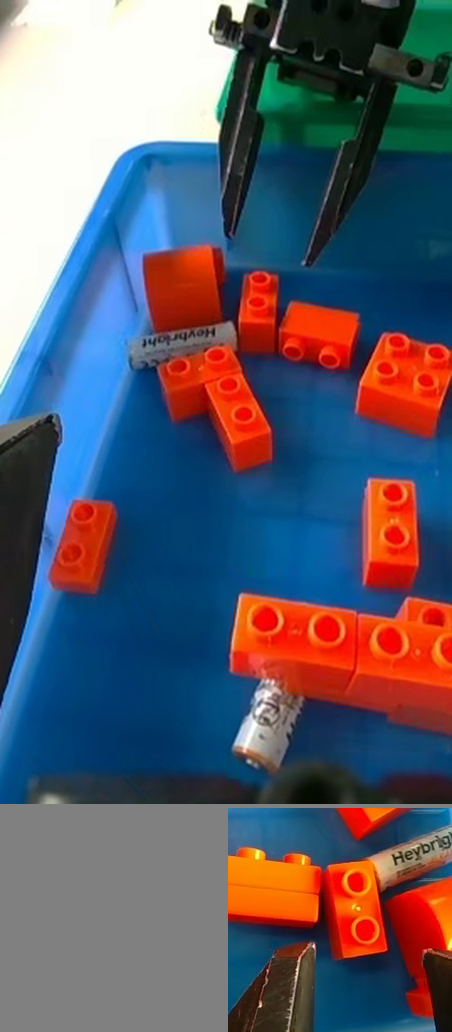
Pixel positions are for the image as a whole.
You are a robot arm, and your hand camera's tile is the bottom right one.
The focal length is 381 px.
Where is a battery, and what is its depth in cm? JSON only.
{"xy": [422, 855], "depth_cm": 14.1}
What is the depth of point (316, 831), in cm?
14.6
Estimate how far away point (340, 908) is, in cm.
12.5
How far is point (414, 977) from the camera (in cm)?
14.4
